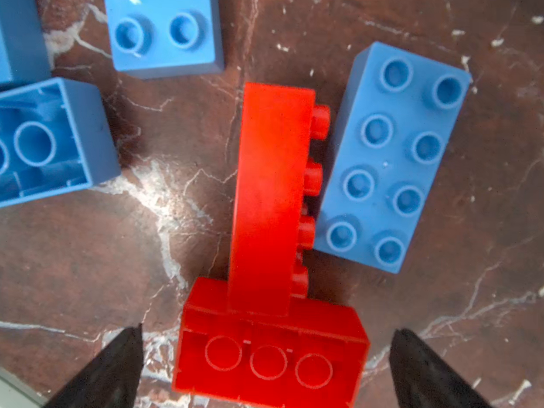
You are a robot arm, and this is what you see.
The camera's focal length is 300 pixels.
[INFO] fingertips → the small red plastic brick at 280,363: 2 centimeters
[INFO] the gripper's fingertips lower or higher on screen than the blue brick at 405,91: lower
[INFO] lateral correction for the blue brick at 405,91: right
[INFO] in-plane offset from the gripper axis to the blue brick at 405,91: 5 centimeters to the right, 7 centimeters up
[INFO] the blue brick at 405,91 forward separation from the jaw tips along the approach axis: 3 centimeters
